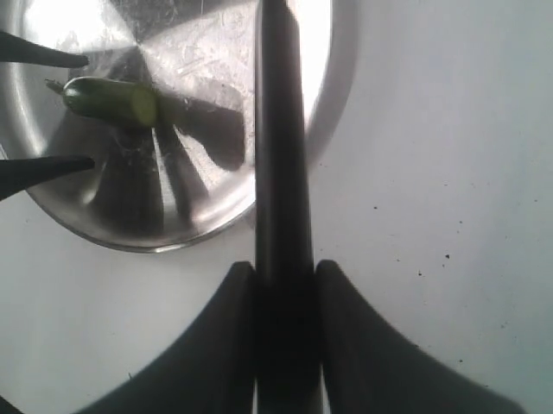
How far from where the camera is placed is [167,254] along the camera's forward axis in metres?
0.29

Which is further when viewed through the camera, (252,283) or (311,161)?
(311,161)

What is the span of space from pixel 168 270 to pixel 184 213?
0.140ft

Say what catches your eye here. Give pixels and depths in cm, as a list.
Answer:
- dark knife (281, 165): 11.4 cm

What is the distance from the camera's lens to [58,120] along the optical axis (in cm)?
31.7

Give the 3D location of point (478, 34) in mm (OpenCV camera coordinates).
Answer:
(101, -77, 215)

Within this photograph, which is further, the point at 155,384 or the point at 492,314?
the point at 492,314

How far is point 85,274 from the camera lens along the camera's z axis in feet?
1.04

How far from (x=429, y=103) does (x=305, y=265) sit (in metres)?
0.15

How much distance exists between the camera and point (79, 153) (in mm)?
310

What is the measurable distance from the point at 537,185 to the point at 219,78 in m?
0.18

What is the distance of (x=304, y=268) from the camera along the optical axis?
4.18 inches

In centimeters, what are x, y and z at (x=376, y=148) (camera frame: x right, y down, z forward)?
(5.6, -2.1, 23.6)

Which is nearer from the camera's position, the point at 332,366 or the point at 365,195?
the point at 332,366

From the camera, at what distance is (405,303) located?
0.23 meters

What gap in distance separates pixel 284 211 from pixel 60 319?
0.29m

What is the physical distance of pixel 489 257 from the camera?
21.8 centimetres

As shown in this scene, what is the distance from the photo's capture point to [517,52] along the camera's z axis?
0.685 ft
